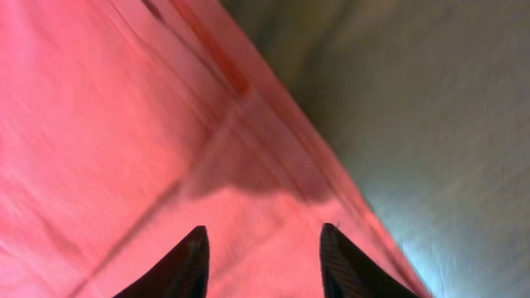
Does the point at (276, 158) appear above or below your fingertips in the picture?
In the picture, the point at (276, 158) is above the fingertips.
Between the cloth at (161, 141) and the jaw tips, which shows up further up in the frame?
The cloth at (161, 141) is further up in the frame.
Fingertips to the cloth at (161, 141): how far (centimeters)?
The distance from the fingertips to the cloth at (161, 141) is 7 cm.
